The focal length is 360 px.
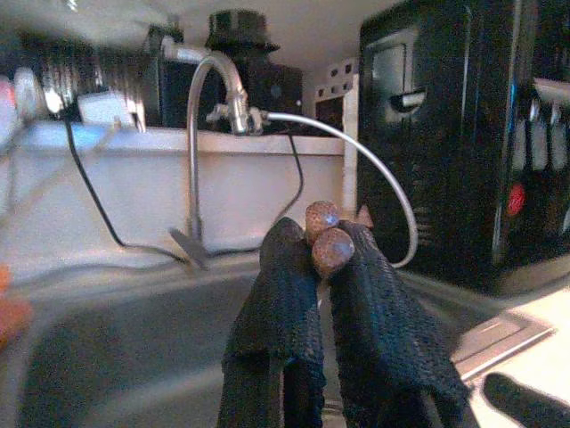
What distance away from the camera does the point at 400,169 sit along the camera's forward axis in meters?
0.595

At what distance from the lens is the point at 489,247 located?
48.7cm

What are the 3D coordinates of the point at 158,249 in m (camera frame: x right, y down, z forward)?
(-0.218, 0.059, 0.594)

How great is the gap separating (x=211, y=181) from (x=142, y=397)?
0.358m

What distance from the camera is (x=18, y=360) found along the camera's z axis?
1.140ft

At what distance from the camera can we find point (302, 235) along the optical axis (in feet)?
0.297

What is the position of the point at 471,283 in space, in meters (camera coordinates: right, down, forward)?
(0.263, 0.101, 0.513)

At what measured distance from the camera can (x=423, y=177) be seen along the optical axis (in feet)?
1.830

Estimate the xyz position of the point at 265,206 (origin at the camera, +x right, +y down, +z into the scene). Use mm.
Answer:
(-46, -15, 720)

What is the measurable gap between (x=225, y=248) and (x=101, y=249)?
211 mm

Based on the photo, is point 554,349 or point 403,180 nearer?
point 554,349

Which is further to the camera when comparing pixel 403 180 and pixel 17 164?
pixel 403 180

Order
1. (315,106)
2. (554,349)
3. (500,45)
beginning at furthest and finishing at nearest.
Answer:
(315,106) → (500,45) → (554,349)

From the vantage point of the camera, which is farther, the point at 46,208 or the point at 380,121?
the point at 380,121

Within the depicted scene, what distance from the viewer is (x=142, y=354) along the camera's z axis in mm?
520

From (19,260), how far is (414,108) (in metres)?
0.634

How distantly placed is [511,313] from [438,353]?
0.468 meters

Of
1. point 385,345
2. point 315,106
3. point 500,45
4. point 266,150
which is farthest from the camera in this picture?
point 315,106

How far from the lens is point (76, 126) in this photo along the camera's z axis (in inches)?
19.60

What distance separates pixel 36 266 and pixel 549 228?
2.638 ft

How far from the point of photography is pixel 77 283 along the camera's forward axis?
52.8cm

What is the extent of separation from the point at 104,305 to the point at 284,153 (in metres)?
0.410

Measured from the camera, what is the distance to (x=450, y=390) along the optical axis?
56mm
